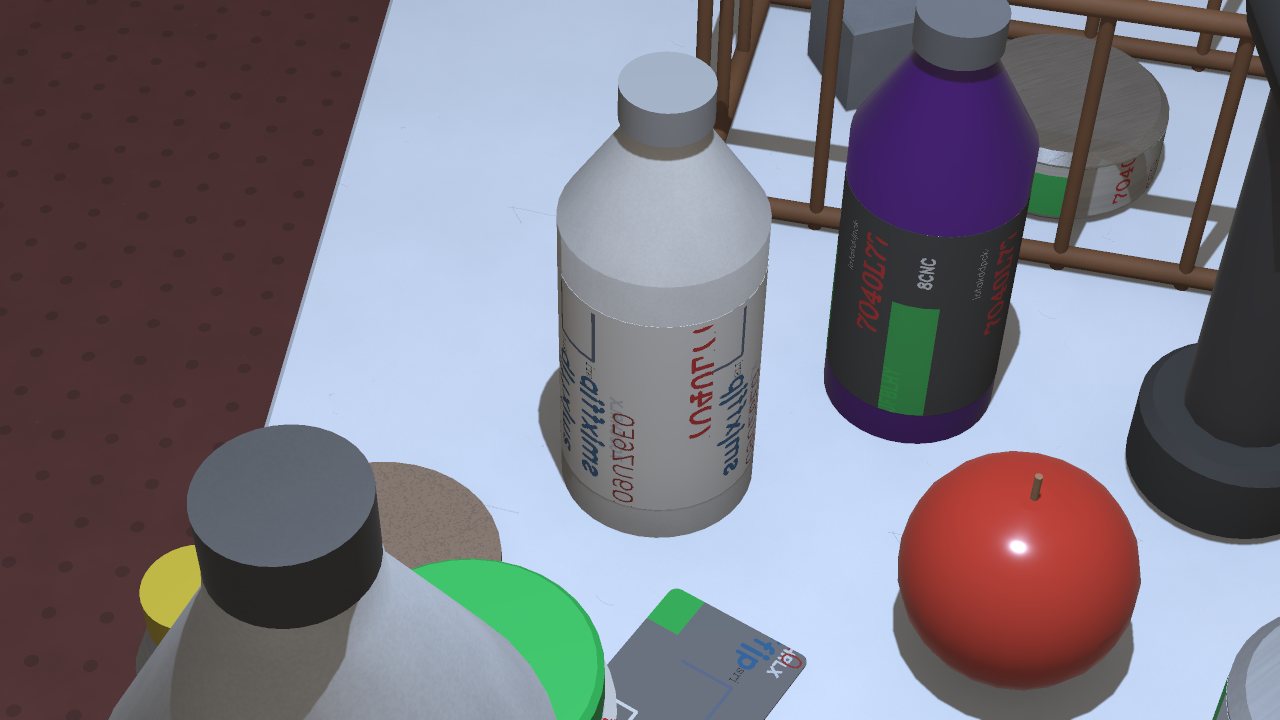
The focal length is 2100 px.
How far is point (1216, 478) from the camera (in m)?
0.713
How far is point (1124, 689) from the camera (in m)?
0.690
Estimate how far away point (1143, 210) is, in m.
0.856
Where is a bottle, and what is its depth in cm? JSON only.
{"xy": [661, 310], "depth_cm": 65.3}
